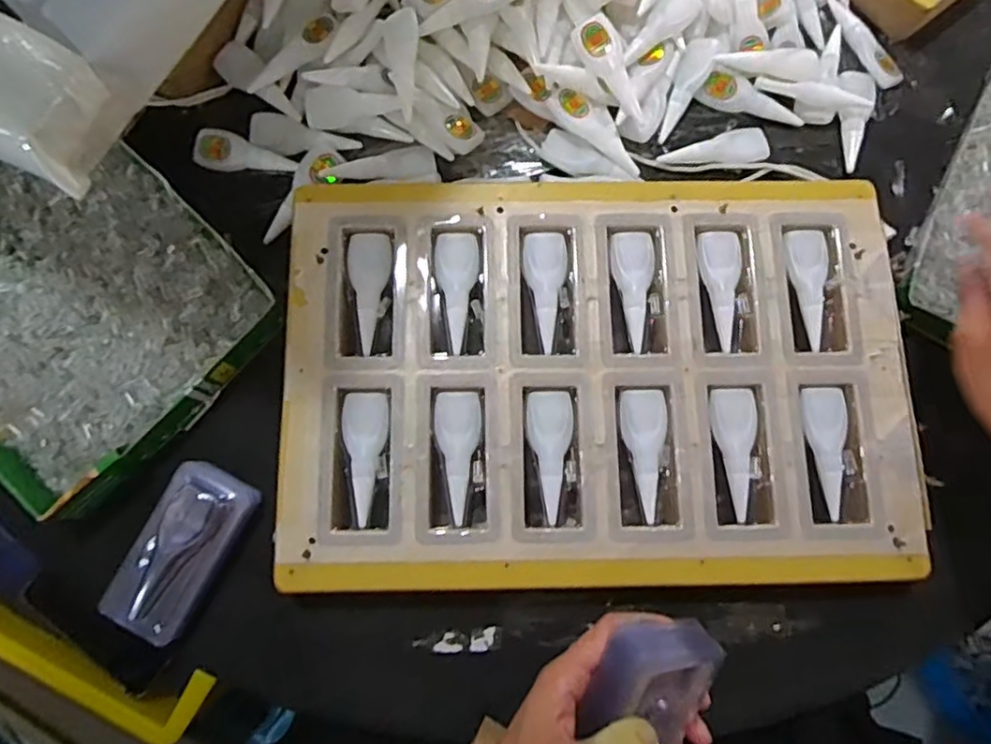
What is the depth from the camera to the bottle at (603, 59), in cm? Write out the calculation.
Edge pixels: (576, 0), (635, 117)
Real size across the line of sight: about 9.8 cm
Size in the image = sqrt((635 - 576)^2 + (117 - 0)^2) = 131 px
Focal length: about 630 px
Distance from the camera = focal length * real size / size in the image = 630 * 9.8 / 131 = 47.1 cm
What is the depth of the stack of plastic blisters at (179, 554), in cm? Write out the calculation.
Edge pixels: (228, 472), (133, 635)
Real size across the line of sight: about 12.5 cm
Size in the image = sqrt((228 - 133)^2 + (635 - 472)^2) = 189 px
Distance from the camera = focal length * real size / size in the image = 630 * 12.5 / 189 = 41.7 cm
